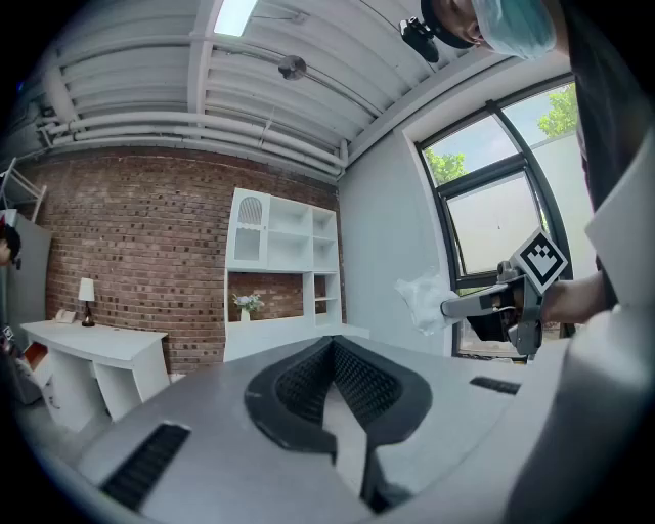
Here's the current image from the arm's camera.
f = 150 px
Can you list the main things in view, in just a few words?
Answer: Brick wall, white cabinet, desk, lamp, flowers in a vase, window, masked person, hand-held gripper, crumpled whitish item
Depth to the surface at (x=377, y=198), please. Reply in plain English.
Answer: The distance between the camera and the surface at (x=377, y=198) comes out to 159.3 cm.
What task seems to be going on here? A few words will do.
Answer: Holding a crumpled, whitish plastic-like item with a gripper
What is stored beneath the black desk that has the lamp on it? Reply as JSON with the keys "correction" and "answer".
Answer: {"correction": "The desk with the lamp is white, not black.", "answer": "It has open compartments below, but I can't make out clearly what is stored in them."}
